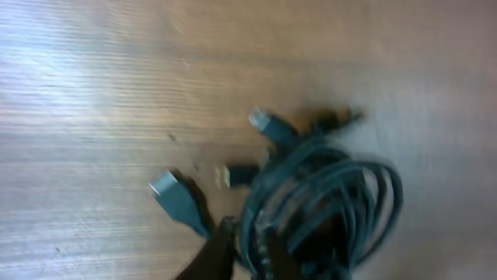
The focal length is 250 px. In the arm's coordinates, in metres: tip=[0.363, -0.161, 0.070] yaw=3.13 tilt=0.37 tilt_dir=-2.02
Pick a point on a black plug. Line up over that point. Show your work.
Black plug: at (178, 201)
Where the gripper would land: (228, 176)
Error right in the image ≈ -0.033 m
Error up in the image ≈ -0.014 m
Image right, in the arm's axes = (cos(yaw), sin(yaw)) = (cos(3.13), sin(3.13)) = (-1.000, 0.012)
Image up, in the arm's axes = (-sin(yaw), cos(yaw)) = (-0.012, -1.000)
Move = error right × image right + error up × image up = -0.033 × (-1.000, 0.012) + (-0.014) × (-0.012, -1.000) = (0.033, 0.014) m
New position = tip + move = (0.363, -0.161) + (0.033, 0.014) = (0.396, -0.147) m
Distance to move = √(0.033² + 0.014²) = 0.036 m
Lined up before the move (within 0.02 m)? 0.036 ≥ 0.02, so no
